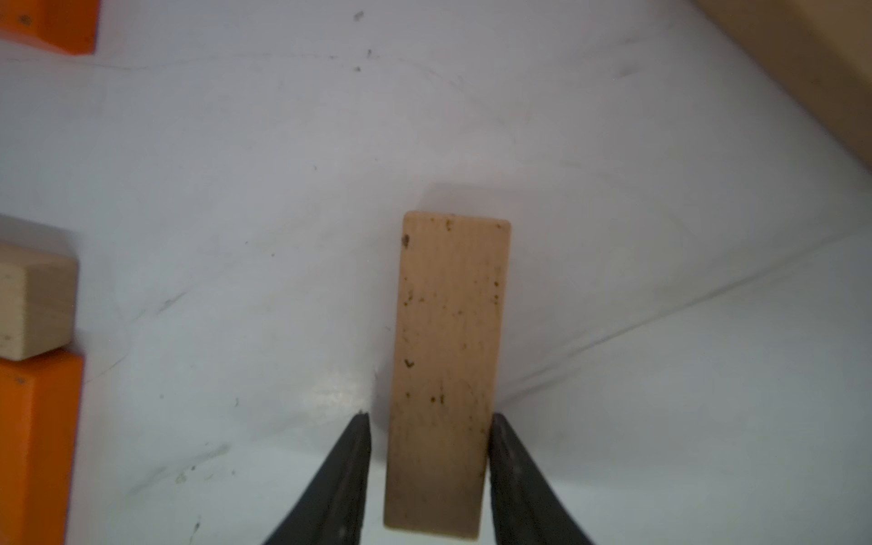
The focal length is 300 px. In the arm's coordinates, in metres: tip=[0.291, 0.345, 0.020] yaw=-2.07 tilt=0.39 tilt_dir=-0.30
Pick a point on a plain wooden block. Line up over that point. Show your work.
Plain wooden block: at (422, 458)
Going straight down, the gripper lands at: (427, 435)
Offset right in the picture ≈ -0.001 m
Offset up in the picture ≈ 0.003 m
Picture right, in the arm's axes = (cos(yaw), sin(yaw)) = (cos(-2.07), sin(-2.07)) = (-0.479, -0.878)
Picture up, in the arm's axes = (-sin(yaw), cos(yaw)) = (0.878, -0.479)
Move = offset right · picture right + offset up · picture up = -0.001 · (-0.479, -0.878) + 0.003 · (0.878, -0.479) = (0.003, -0.001) m
New position = tip + move = (0.291, 0.345) + (0.003, -0.001) = (0.294, 0.344) m
Distance to move = √(0.003² + (-0.001)²) = 0.003 m
Already lined up (within 0.02 m)? 0.003 < 0.02, so yes
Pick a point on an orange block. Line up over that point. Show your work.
Orange block: at (71, 25)
Going straight down, the gripper lands at: (427, 435)
Offset right in the picture ≈ -0.101 m
Offset up in the picture ≈ 0.111 m
Picture right, in the arm's axes = (cos(yaw), sin(yaw)) = (cos(-2.07), sin(-2.07)) = (-0.479, -0.878)
Picture up, in the arm's axes = (-sin(yaw), cos(yaw)) = (0.878, -0.479)
Move = offset right · picture right + offset up · picture up = -0.101 · (-0.479, -0.878) + 0.111 · (0.878, -0.479) = (0.146, 0.036) m
New position = tip + move = (0.291, 0.345) + (0.146, 0.036) = (0.437, 0.381) m
Distance to move = √(0.146² + 0.036²) = 0.150 m
Already lined up (within 0.02 m)? 0.150 ≥ 0.02, so no
